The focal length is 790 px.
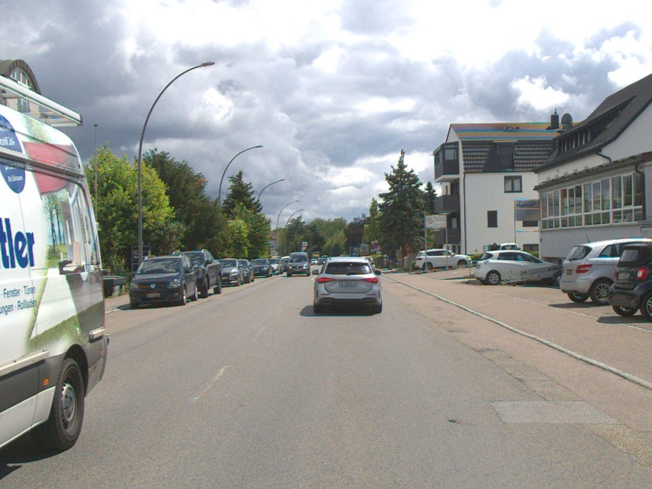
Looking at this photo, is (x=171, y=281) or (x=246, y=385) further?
(x=171, y=281)

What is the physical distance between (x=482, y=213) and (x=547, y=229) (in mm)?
26815

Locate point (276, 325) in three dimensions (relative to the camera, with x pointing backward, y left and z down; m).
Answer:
(-17.19, 1.06, 1.66)

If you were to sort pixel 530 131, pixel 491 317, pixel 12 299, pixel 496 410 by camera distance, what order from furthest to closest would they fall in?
1. pixel 530 131
2. pixel 491 317
3. pixel 496 410
4. pixel 12 299

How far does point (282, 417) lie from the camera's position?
7.51 meters

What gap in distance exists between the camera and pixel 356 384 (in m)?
9.29

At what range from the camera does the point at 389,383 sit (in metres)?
9.44

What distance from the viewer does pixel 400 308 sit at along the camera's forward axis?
2218 centimetres

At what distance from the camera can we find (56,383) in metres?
5.91

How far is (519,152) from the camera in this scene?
67.7 metres

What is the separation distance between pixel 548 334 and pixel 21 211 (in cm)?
1119

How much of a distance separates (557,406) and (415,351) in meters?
4.70

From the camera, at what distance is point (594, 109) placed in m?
60.6

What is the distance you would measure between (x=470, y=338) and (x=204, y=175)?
3793 cm

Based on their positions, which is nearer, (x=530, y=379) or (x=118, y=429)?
(x=118, y=429)

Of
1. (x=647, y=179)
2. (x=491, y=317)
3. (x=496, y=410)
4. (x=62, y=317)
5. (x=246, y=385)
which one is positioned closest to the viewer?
(x=62, y=317)

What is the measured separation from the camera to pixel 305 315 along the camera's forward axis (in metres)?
20.3

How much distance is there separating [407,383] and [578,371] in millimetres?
2439

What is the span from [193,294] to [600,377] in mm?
20617

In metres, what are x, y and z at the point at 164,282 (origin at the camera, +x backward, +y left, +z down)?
(-25.86, 5.20, 1.17)

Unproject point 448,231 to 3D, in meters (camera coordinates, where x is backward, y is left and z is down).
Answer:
(-58.98, -9.14, -0.94)

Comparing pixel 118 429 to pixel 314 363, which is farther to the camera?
pixel 314 363

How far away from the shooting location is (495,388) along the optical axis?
9007 mm
